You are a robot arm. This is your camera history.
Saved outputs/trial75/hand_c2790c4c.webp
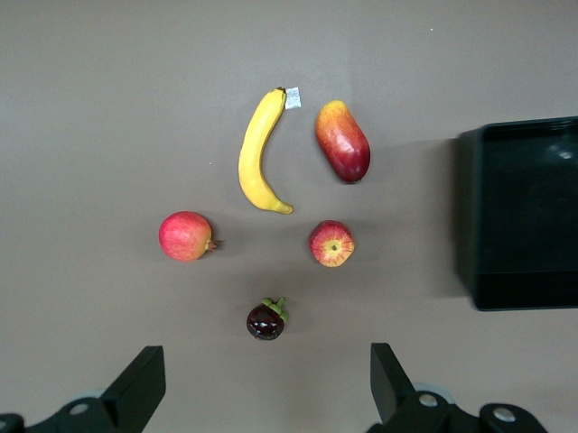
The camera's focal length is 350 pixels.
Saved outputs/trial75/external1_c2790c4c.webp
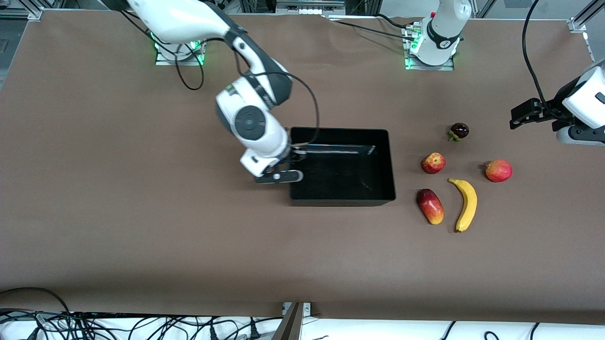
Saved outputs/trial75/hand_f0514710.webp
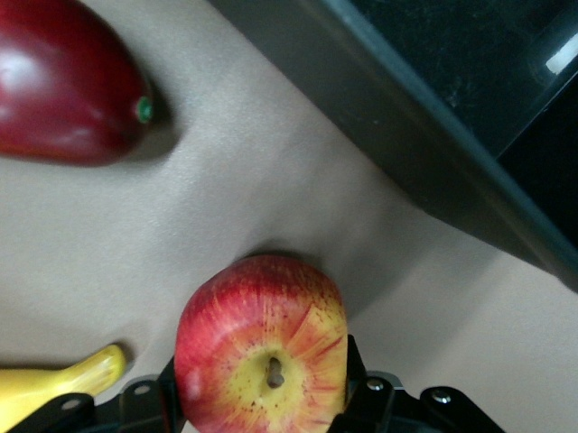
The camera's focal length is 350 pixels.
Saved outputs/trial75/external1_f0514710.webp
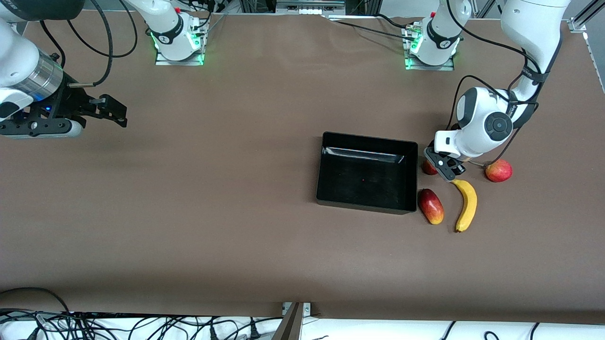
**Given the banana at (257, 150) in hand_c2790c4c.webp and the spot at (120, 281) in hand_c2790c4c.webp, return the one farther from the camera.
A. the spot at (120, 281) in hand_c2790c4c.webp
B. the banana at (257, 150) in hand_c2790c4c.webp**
A. the spot at (120, 281) in hand_c2790c4c.webp

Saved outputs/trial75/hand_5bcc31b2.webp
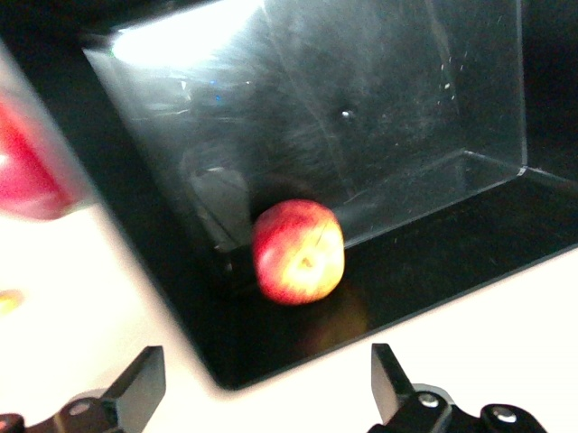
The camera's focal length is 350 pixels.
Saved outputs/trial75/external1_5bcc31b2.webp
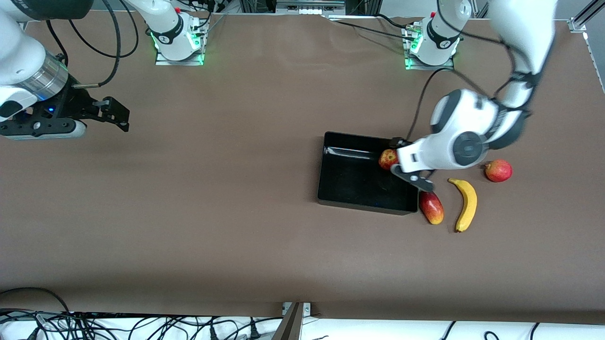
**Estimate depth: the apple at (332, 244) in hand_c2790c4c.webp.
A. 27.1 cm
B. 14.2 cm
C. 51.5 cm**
C. 51.5 cm

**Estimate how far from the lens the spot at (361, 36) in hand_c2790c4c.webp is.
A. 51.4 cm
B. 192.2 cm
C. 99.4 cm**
A. 51.4 cm

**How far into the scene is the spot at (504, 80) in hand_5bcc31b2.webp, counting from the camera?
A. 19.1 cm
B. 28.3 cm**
B. 28.3 cm

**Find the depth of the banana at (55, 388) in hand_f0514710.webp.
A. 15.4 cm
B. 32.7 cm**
A. 15.4 cm

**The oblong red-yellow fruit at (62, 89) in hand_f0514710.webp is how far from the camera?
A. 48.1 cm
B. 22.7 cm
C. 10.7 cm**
C. 10.7 cm

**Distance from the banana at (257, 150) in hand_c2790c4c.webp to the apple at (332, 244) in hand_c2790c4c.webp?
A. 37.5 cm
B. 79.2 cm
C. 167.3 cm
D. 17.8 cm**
D. 17.8 cm

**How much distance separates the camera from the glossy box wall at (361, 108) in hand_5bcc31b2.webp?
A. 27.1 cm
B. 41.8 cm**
A. 27.1 cm

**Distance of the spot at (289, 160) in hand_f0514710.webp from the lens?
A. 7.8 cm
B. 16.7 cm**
B. 16.7 cm

